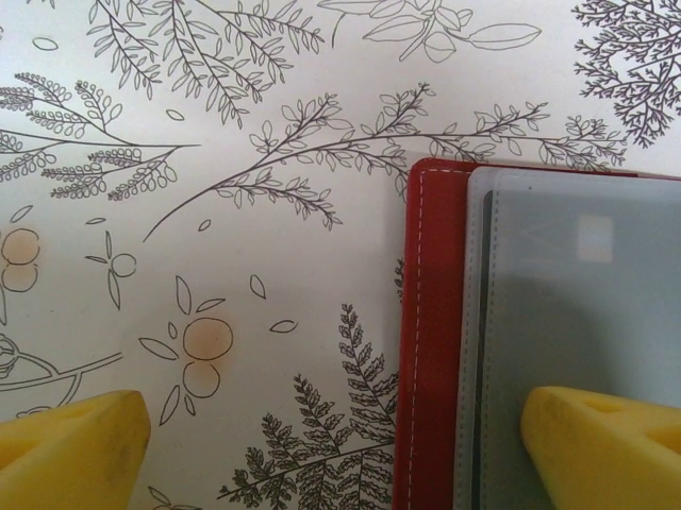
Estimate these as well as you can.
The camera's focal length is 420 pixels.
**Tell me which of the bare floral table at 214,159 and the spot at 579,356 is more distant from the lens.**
bare floral table at 214,159

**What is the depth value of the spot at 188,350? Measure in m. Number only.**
0.105

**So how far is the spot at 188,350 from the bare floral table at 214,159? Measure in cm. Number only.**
5.1

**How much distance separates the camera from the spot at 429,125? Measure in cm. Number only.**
11.4

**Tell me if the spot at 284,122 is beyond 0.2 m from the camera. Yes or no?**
no

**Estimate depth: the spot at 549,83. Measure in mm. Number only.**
115

